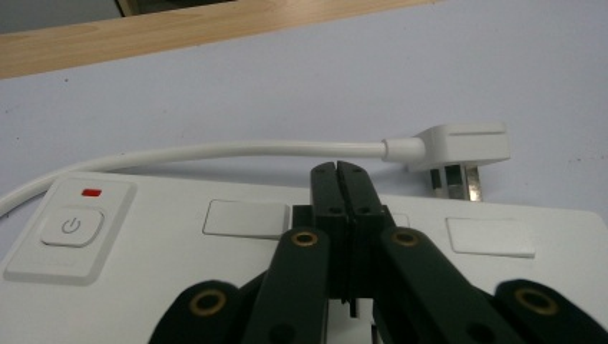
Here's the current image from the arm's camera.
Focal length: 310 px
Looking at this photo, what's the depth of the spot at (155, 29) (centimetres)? around 26 cm
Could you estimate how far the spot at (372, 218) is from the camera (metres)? around 0.08 m
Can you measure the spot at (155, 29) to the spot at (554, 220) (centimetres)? around 30 cm
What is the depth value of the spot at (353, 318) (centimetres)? around 8 cm
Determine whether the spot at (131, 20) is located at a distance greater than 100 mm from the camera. yes
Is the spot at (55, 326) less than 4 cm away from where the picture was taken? no
